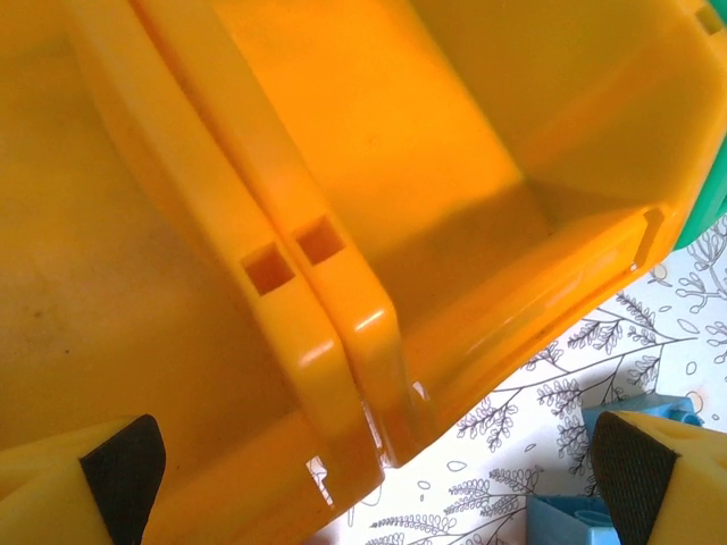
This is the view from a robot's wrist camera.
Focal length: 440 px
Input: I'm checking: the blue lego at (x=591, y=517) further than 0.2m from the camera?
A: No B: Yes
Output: A
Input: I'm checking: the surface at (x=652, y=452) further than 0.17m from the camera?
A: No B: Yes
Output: A
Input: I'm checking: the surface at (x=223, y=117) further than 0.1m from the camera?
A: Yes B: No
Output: B
